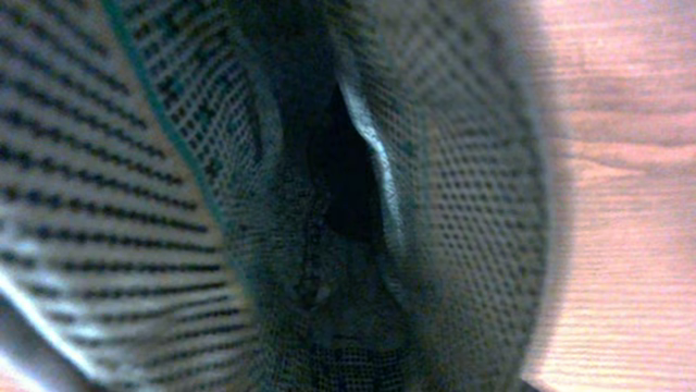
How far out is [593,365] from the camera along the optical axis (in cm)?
23.2

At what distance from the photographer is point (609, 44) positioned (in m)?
0.277

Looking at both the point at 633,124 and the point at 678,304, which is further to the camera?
the point at 633,124

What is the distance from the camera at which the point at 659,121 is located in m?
0.260

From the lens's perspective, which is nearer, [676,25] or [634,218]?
[634,218]

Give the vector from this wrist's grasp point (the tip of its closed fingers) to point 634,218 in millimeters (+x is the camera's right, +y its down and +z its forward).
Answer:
(203, -18, 153)

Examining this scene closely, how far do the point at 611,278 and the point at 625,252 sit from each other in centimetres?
2.1

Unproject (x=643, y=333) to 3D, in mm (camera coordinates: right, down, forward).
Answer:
(195, 92, 232)

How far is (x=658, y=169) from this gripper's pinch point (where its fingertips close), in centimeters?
27.9

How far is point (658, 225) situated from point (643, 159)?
0.049m

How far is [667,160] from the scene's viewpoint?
254 mm

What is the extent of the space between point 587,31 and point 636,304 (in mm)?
211

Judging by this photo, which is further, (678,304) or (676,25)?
(676,25)

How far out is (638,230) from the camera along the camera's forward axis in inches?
9.68

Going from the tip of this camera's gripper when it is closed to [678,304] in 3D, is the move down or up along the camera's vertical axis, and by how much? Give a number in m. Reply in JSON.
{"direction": "down", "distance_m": 0.039}

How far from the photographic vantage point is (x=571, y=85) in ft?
0.897

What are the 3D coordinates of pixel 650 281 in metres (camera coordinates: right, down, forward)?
(0.205, 0.058, 0.238)

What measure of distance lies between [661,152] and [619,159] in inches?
1.17

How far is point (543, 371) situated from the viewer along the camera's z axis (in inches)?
9.22

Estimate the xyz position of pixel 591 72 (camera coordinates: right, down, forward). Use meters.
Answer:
(0.189, -0.097, 0.274)

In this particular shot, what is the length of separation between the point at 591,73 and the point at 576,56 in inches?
0.71

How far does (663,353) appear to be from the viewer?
229 millimetres

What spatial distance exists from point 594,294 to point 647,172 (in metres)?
0.098

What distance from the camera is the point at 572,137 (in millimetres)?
265
